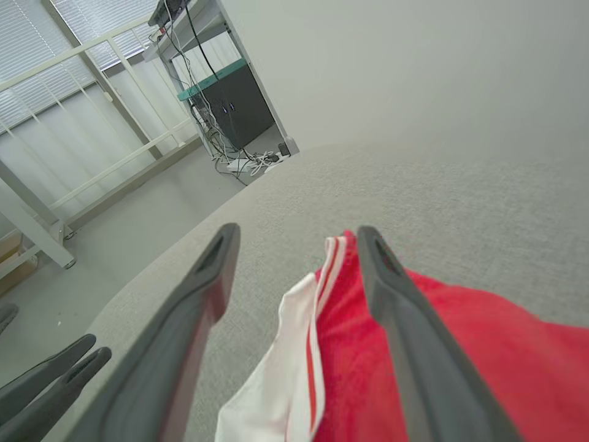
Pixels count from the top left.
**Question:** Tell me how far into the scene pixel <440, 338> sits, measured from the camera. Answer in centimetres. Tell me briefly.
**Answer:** 6.7 cm from the camera.

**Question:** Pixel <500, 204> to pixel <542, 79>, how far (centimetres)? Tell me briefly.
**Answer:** Around 36.9 cm.

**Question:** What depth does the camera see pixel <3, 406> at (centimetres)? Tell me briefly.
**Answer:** The camera is 20.9 cm from pixel <3, 406>.

